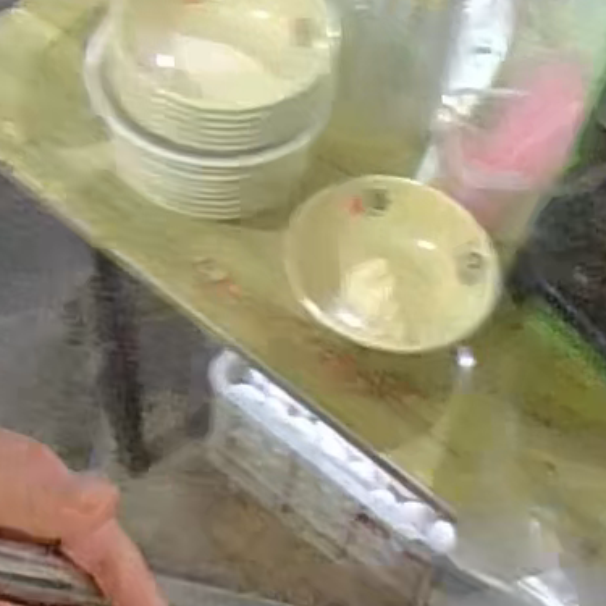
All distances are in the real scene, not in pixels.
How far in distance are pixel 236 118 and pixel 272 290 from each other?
0.542 feet

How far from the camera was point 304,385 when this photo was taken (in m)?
0.789

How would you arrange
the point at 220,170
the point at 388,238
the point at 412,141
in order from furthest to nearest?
the point at 412,141 → the point at 388,238 → the point at 220,170

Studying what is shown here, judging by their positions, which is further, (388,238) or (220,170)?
(388,238)

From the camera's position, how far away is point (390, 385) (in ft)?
2.547

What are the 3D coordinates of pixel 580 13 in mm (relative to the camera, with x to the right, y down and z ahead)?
(249, -260, 890)

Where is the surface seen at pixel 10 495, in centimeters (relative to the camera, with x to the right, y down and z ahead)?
(-10.3, 6.7, 35.6)

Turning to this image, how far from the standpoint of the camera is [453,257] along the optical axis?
31.70 inches

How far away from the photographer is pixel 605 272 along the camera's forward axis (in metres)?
0.724

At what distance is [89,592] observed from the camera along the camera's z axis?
1.345ft

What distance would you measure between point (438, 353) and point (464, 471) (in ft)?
0.287

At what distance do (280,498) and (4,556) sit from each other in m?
1.045

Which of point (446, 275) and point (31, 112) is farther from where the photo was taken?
point (31, 112)

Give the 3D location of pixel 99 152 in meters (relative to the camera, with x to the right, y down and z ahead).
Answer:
(-0.176, -0.130, 0.852)

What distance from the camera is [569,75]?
0.801 metres

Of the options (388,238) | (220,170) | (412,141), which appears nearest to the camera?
(220,170)

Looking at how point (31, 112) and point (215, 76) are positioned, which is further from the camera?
point (31, 112)

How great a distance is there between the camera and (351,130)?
0.934 m

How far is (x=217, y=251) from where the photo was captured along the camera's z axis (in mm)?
832

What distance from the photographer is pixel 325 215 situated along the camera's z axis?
0.826 meters

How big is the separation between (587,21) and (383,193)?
26.0 centimetres

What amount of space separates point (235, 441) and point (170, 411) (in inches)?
7.41

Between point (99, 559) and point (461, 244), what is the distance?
0.468 meters
